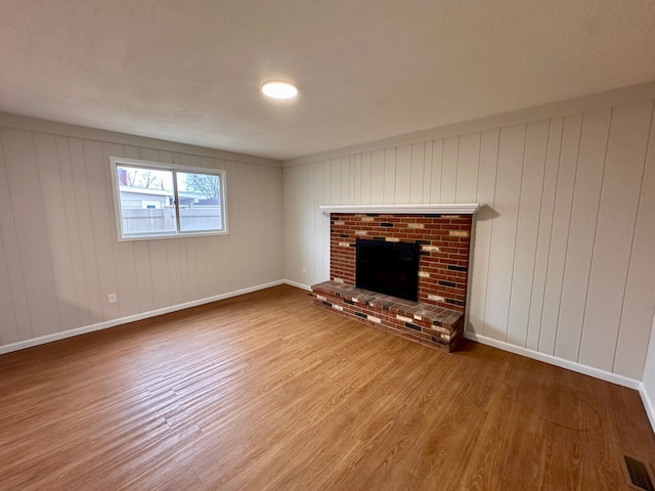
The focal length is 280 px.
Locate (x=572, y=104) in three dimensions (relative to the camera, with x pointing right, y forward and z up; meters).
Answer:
(2.06, 2.32, 1.18)

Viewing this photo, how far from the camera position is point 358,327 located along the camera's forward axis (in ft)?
11.2

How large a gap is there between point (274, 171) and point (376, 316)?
125 inches

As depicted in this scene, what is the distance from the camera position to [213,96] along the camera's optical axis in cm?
223

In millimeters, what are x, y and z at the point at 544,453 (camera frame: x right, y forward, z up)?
(1313, 1665, -1257)

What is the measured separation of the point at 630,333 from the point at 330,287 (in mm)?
3031

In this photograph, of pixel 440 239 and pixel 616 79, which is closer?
pixel 616 79

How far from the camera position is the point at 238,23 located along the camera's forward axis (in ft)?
4.48

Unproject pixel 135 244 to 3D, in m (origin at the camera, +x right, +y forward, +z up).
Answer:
(-2.49, 3.58, 0.01)

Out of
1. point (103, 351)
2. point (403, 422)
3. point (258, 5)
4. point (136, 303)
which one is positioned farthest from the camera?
point (136, 303)

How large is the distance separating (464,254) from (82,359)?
4.04 metres

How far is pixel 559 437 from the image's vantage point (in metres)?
1.79

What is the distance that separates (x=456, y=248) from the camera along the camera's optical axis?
3.06 meters

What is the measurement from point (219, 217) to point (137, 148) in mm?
1394

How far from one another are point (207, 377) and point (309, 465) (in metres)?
1.26

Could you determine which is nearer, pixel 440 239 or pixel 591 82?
pixel 591 82

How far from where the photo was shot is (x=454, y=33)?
1440 mm

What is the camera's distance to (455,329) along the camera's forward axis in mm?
2904

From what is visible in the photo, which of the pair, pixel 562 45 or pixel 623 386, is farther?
pixel 623 386

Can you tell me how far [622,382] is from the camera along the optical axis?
2293mm

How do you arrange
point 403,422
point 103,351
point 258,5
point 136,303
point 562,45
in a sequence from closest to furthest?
1. point 258,5
2. point 562,45
3. point 403,422
4. point 103,351
5. point 136,303

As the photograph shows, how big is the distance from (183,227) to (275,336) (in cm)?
218

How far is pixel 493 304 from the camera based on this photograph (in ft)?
9.61
